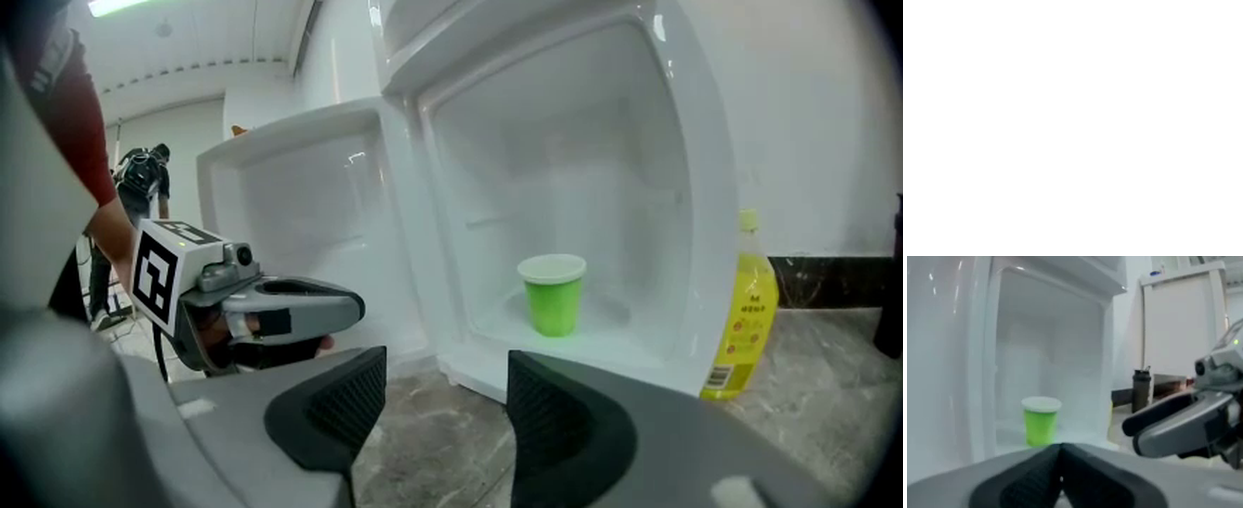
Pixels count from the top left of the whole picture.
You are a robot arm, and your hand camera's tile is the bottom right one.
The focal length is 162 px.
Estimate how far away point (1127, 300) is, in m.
0.817
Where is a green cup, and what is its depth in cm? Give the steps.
Pixel: (1042, 421)
Edge pixels: (1024, 421), (1055, 421)
Span in the image = 1055 - 1024 = 31 px
True span ~ 5.3 cm
Depth = focal length * true span / span in the image = 162 * 5.3 / 31 = 27.7 cm
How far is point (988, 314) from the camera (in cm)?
18.4
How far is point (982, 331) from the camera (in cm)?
17.1
